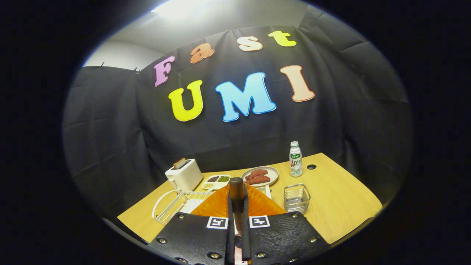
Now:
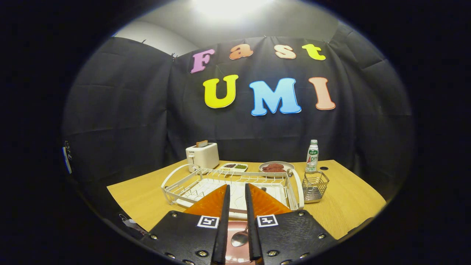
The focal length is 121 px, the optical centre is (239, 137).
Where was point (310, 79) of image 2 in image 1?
[281, 70]
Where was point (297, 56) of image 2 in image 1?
[264, 46]
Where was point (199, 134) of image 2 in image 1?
[177, 150]
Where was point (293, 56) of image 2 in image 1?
[259, 46]
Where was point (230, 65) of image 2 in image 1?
[192, 70]
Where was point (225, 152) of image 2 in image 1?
[206, 164]
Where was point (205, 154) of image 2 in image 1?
[185, 175]
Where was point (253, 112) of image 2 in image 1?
[225, 118]
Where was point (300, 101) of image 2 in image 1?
[273, 96]
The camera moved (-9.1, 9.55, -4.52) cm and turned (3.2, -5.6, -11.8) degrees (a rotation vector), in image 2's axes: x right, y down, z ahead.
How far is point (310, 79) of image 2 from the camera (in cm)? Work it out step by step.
Match in image 1: (281, 70)
Lens distortion: too large to triangulate
Depth: about 69.7 cm
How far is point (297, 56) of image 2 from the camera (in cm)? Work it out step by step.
Match in image 1: (264, 46)
Lens distortion: too large to triangulate
Depth: about 69.9 cm
